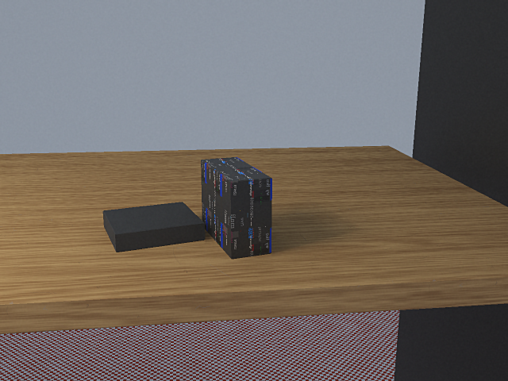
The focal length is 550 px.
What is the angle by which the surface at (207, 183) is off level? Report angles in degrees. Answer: Roughly 90°
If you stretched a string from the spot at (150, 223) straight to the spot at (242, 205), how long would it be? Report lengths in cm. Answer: Roughly 11.4 centimetres
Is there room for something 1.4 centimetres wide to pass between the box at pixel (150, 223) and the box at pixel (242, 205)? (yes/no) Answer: No
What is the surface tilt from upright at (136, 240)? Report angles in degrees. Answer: Roughly 0°
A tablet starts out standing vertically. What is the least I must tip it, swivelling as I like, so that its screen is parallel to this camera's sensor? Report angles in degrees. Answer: Roughly 15°
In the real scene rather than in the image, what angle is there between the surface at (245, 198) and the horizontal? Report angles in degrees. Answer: Roughly 90°
